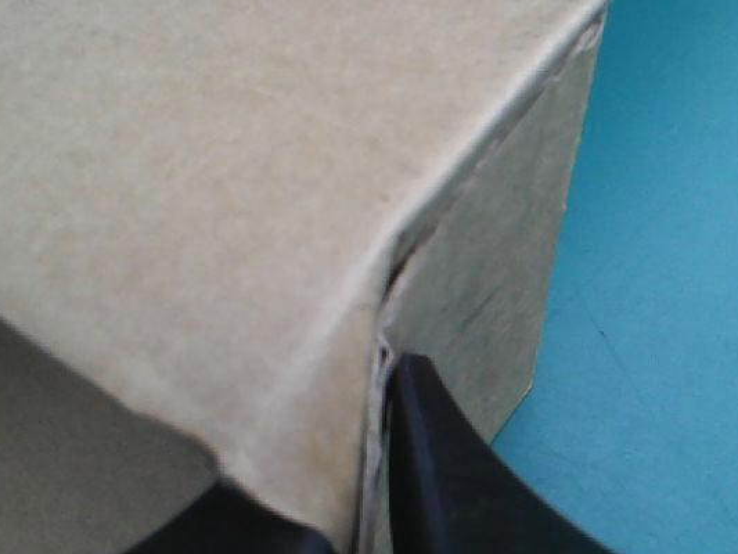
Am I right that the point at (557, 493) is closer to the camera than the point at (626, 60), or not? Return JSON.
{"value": true}
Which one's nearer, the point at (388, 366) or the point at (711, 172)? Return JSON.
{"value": "point at (388, 366)"}
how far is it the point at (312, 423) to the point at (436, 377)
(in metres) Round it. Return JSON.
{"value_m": 0.03}
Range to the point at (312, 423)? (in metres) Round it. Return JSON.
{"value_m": 0.09}
